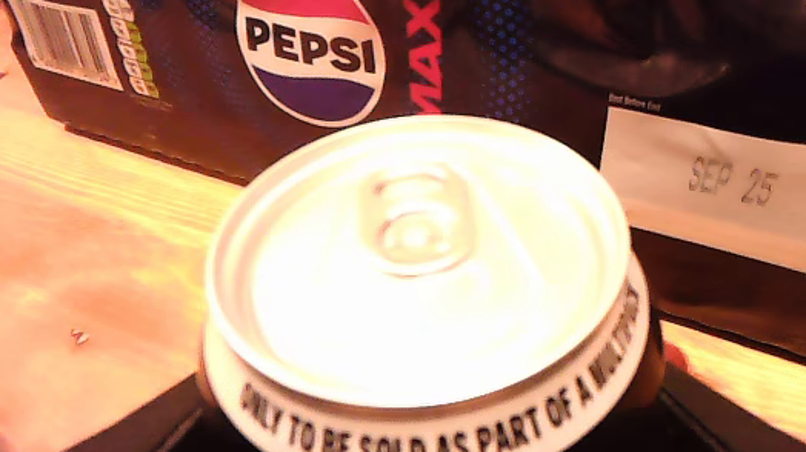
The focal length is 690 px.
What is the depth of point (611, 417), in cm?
7.5
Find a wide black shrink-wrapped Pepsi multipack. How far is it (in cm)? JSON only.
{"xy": [686, 11], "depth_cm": 15.9}
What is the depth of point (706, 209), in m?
0.183
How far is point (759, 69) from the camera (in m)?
0.158
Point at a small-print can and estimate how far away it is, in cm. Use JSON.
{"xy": [434, 368], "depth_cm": 6.9}
